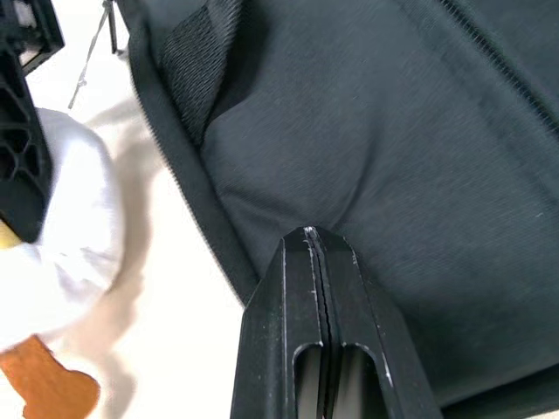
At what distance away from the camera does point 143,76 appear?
123 mm

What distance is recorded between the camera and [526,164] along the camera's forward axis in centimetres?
8.2

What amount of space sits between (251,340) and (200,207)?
6.0 centimetres

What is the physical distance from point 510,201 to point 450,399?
2.02 inches

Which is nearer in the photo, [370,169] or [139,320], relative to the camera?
[370,169]

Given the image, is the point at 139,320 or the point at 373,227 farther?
the point at 139,320

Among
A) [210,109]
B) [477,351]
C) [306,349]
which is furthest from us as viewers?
[210,109]

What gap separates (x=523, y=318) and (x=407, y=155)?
0.048 m

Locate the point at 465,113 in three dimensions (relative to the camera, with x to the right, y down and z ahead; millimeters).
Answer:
(50, -26, 90)

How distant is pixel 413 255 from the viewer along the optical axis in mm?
89

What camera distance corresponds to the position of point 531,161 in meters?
0.082

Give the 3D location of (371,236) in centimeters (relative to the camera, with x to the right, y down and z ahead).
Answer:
(2.6, 0.7, 9.5)

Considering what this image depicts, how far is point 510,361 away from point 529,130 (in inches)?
2.20

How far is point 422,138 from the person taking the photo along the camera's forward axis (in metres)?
0.093

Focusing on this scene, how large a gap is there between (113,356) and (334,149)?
5.10 inches

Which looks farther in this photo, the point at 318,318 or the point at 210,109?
the point at 210,109

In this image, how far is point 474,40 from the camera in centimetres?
9.0

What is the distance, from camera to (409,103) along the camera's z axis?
95 mm

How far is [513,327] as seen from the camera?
0.260 ft

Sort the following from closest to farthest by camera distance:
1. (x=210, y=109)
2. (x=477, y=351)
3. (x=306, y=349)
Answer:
(x=306, y=349) → (x=477, y=351) → (x=210, y=109)

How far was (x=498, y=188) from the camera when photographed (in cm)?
8.4

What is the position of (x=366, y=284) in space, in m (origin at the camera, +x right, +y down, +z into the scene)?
(0.018, 0.015, 0.070)

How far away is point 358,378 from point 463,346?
40 mm
